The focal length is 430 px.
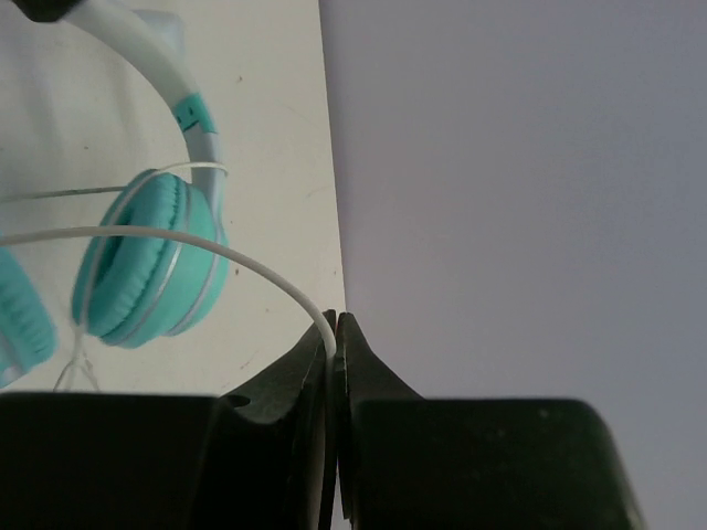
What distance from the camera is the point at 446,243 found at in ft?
1.954

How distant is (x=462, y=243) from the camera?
0.585 metres

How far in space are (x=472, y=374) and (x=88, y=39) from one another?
0.592 m

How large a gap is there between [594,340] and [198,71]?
0.546m

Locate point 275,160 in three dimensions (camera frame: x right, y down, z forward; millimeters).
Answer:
(-94, -133, 519)

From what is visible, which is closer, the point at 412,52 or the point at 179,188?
the point at 179,188

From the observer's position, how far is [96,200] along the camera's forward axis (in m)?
0.339

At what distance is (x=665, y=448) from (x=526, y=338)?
212mm

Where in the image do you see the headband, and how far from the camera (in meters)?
(188, 99), 0.235 meters

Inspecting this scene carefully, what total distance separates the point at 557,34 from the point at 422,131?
0.181 m

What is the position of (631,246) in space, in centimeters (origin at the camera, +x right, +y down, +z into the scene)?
(31.6, -2.8, 48.7)

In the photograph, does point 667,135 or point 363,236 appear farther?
point 363,236

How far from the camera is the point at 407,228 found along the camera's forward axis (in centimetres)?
61.7

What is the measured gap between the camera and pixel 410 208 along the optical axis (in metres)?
0.605

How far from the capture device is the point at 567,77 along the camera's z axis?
46.7 centimetres

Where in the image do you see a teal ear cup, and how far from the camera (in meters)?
(149, 260), 0.187 meters

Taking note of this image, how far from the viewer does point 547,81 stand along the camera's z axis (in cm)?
47.7

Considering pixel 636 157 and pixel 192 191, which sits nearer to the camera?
pixel 192 191

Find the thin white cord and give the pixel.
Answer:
(200, 243)

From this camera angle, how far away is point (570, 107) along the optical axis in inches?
18.66
